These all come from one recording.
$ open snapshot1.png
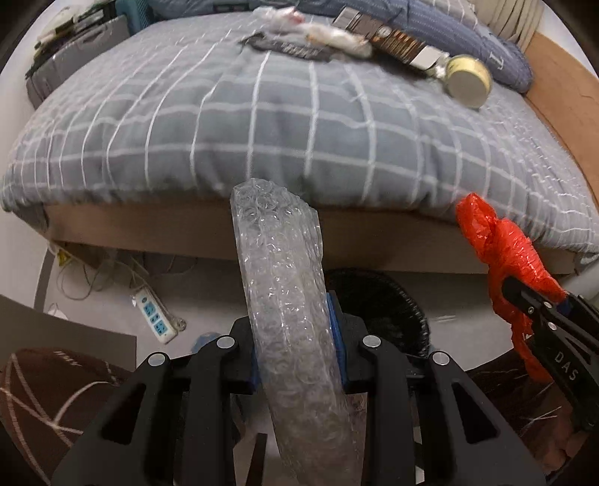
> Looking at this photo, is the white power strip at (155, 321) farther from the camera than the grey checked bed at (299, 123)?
yep
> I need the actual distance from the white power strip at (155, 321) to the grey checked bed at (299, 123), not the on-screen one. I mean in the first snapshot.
24 in
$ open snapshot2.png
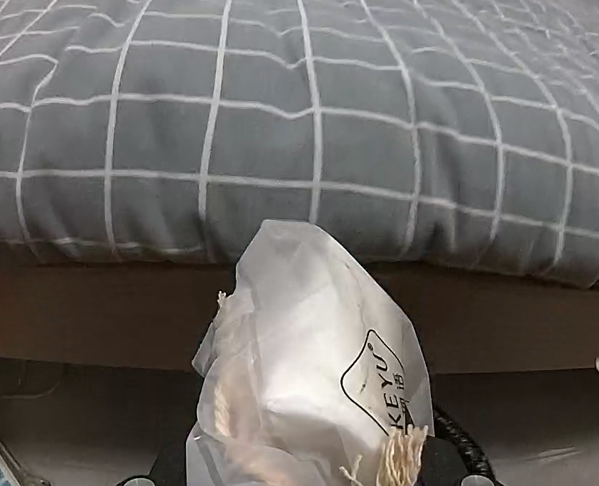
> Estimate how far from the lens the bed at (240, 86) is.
8 in
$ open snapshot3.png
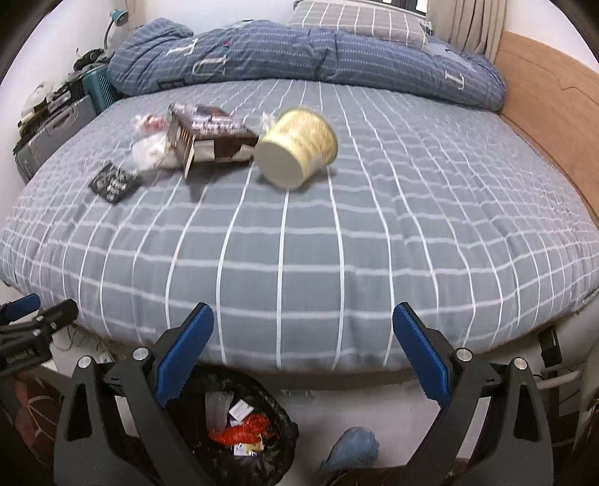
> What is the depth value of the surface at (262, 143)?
9 in
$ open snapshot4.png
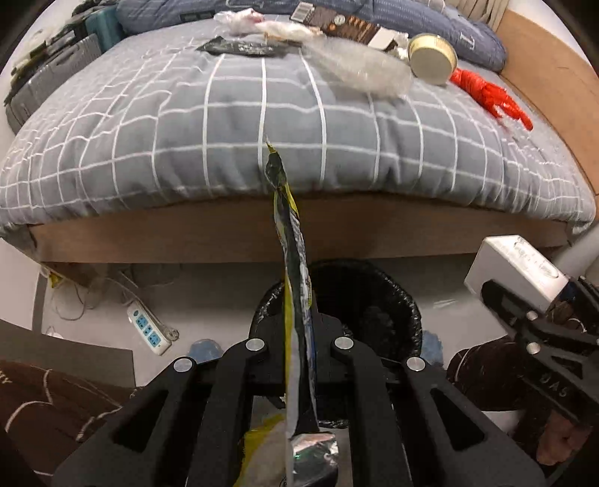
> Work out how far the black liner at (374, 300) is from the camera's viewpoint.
16 in
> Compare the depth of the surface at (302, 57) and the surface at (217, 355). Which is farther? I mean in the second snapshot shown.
the surface at (302, 57)
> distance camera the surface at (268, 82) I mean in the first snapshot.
6 in
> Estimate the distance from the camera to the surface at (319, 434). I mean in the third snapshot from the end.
3 in
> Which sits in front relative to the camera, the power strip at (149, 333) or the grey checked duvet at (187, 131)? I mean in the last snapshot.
the grey checked duvet
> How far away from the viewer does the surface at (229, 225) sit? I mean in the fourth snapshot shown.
11 in
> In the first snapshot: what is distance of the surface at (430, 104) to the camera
7 in
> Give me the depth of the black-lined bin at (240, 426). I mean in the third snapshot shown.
17 in
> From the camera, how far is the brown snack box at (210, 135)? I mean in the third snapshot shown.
9 in
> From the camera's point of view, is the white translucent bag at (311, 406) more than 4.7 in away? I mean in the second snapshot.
nope
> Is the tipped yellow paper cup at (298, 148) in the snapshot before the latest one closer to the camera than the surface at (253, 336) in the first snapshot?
nope
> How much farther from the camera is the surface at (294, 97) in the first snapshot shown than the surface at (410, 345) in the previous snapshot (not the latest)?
3 in
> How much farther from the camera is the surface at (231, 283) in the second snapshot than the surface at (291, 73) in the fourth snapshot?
3 in
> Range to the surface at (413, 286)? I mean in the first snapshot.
26 in
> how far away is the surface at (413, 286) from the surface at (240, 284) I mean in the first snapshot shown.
21 in
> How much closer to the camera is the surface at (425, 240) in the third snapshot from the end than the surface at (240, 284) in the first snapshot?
16 in
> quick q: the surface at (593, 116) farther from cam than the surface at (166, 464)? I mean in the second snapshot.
yep
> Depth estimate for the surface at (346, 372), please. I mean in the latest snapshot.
3 in
